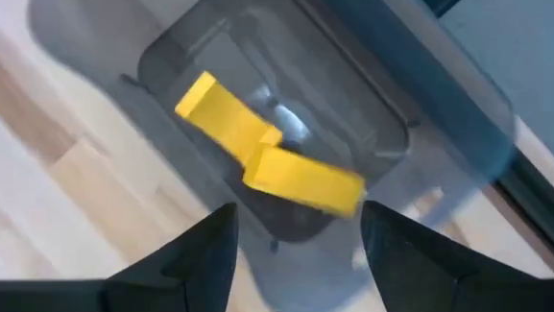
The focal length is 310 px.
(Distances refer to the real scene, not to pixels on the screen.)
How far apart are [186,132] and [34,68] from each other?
0.392ft

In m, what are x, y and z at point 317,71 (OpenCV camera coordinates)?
(0.027, -0.057, 0.212)

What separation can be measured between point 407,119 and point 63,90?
0.24 m

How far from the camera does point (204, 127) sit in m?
0.18

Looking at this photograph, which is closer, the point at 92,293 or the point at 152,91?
the point at 92,293

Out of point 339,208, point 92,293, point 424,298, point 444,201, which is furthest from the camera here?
point 444,201

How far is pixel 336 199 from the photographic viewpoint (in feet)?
0.61

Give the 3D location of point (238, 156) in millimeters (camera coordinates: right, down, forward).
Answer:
(-23, 1, 184)

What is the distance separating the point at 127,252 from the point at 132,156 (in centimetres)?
6.8

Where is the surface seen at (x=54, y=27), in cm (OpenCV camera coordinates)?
(-15.7, -9.1, 21.7)

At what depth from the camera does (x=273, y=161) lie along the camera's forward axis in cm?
17.4

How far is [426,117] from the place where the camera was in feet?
0.68

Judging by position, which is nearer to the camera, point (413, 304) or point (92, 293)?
point (92, 293)

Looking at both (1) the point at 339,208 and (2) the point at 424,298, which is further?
(1) the point at 339,208

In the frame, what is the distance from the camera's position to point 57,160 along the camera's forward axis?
0.21 meters

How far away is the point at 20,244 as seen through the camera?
215 millimetres

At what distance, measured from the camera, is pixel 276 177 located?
0.575 ft

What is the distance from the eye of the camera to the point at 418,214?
0.21m

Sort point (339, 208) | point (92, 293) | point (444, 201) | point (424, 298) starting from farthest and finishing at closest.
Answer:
point (444, 201)
point (339, 208)
point (424, 298)
point (92, 293)

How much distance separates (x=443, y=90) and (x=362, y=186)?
0.07 meters

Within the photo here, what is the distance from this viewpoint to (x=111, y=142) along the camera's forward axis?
8.46 inches

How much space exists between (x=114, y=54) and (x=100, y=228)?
12.2 cm

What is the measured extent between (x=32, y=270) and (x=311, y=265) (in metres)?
0.20
